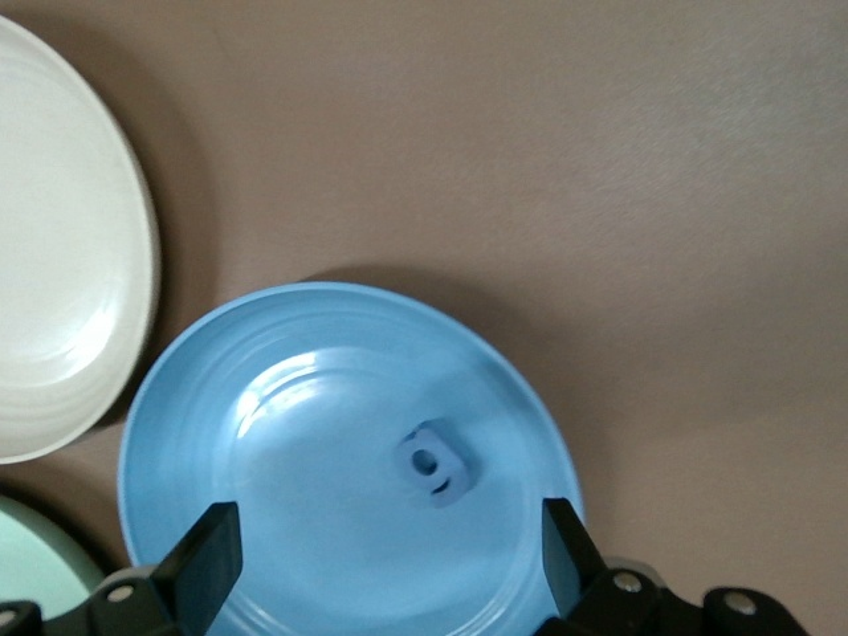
- the blue plate at <384, 451> left/right from fingers: 7 mm left
- TCP approach distance the blue plate at <384, 451>: 59 mm
